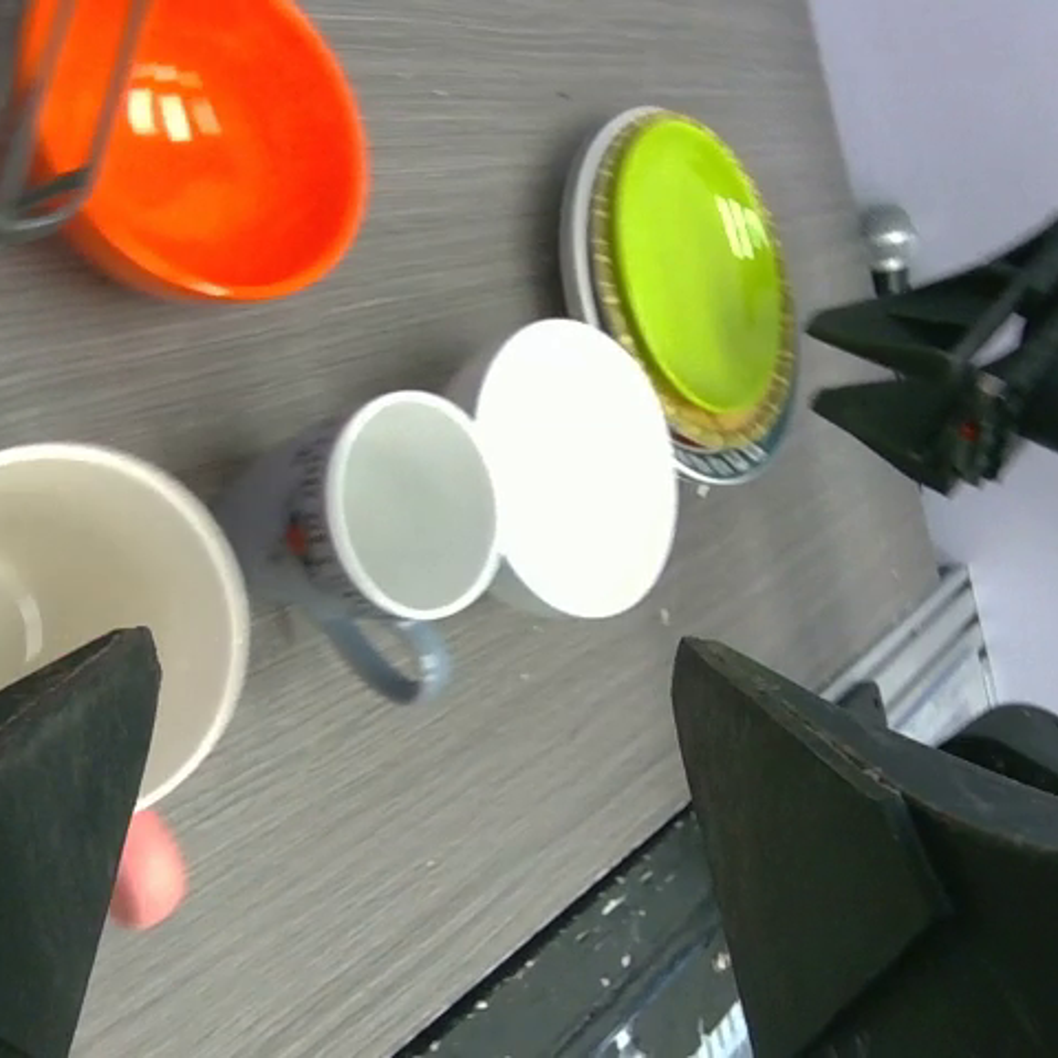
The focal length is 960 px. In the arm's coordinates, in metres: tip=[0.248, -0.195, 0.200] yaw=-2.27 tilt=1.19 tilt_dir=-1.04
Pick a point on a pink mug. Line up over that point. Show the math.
Pink mug: pixel (34, 596)
Going straight down, the gripper lands at: (20, 679)
Offset right in the picture ≈ 0.000 m
Offset up in the picture ≈ 0.025 m
Picture right, in the arm's axes = (cos(yaw), sin(yaw)) = (cos(-2.27), sin(-2.27)) = (-0.644, -0.765)
Picture up, in the arm's axes = (-sin(yaw), cos(yaw)) = (0.765, -0.644)
Move = offset right × picture right + offset up × picture up = 0.000 × (-0.644, -0.765) + 0.025 × (0.765, -0.644) = (0.019, -0.016) m
Target = tip + move = (0.248, -0.195) + (0.019, -0.016) = (0.267, -0.211) m
Length of the move = √(0.019² + (-0.016)²) = 0.025 m
Lined up before moving (within 0.02 m)? 0.025 ≥ 0.02, so no
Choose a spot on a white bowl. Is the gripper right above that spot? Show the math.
White bowl: pixel (574, 468)
Going straight down, the gripper lands at: (20, 679)
Offset right in the picture ≈ 0.194 m
Offset up in the picture ≈ 0.090 m
Picture right, in the arm's axes = (cos(yaw), sin(yaw)) = (cos(-2.27), sin(-2.27)) = (-0.644, -0.765)
Picture up, in the arm's axes = (-sin(yaw), cos(yaw)) = (0.765, -0.644)
Move = offset right × picture right + offset up × picture up = 0.194 × (-0.644, -0.765) + 0.090 × (0.765, -0.644) = (-0.056, -0.206) m
Target = tip + move = (0.248, -0.195) + (-0.056, -0.206) = (0.192, -0.401) m
Length of the move = √((-0.056)² + (-0.206)²) = 0.213 m
Lined up (within 0.02 m)? 0.213 ≥ 0.02, so no
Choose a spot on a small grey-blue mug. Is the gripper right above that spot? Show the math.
Small grey-blue mug: pixel (397, 508)
Going straight down, the gripper lands at: (20, 679)
Offset right in the picture ≈ 0.099 m
Offset up in the picture ≈ 0.059 m
Picture right, in the arm's axes = (cos(yaw), sin(yaw)) = (cos(-2.27), sin(-2.27)) = (-0.644, -0.765)
Picture up, in the arm's axes = (-sin(yaw), cos(yaw)) = (0.765, -0.644)
Move = offset right × picture right + offset up × picture up = 0.099 × (-0.644, -0.765) + 0.059 × (0.765, -0.644) = (-0.019, -0.114) m
Target = tip + move = (0.248, -0.195) + (-0.019, -0.114) = (0.229, -0.309) m
Length of the move = √((-0.019)² + (-0.114)²) = 0.116 m
Lined up (within 0.02 m)? 0.116 ≥ 0.02, so no
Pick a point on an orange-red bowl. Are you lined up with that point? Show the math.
Orange-red bowl: pixel (221, 133)
Going straight down, the gripper lands at: (20, 679)
Offset right in the picture ≈ 0.039 m
Offset up in the picture ≈ 0.185 m
Picture right, in the arm's axes = (cos(yaw), sin(yaw)) = (cos(-2.27), sin(-2.27)) = (-0.644, -0.765)
Picture up, in the arm's axes = (-sin(yaw), cos(yaw)) = (0.765, -0.644)
Move = offset right × picture right + offset up × picture up = 0.039 × (-0.644, -0.765) + 0.185 × (0.765, -0.644) = (0.116, -0.149) m
Target = tip + move = (0.248, -0.195) + (0.116, -0.149) = (0.364, -0.344) m
Length of the move = √(0.116² + (-0.149)²) = 0.189 m
Lined up (within 0.02 m)? 0.189 ≥ 0.02, so no
